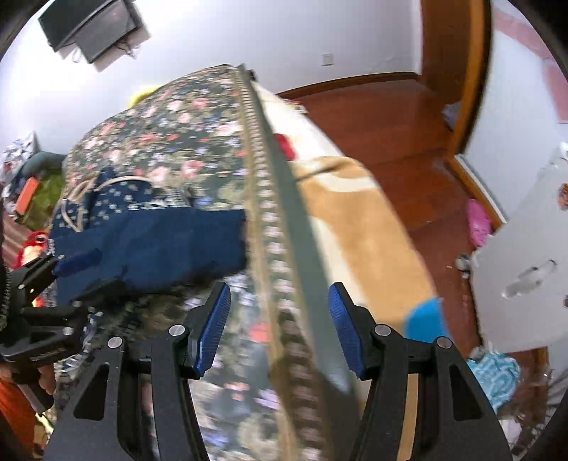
Question: Identify whichever of the point at x=307, y=233 and the point at x=351, y=394 lies farther from the camera.
Answer: the point at x=307, y=233

Question: is there a bed here
Answer: yes

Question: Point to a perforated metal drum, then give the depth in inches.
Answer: not found

Question: Point to a tan blanket, then give the depth in inches.
Answer: x=359, y=227, 8 inches

Question: Point to a red-brown wooden floor, then give the depth in inches.
Answer: x=383, y=117, 43 inches

Question: Locate any garment and estimate the distance from the camera (inches).
Answer: x=153, y=244, 9 inches

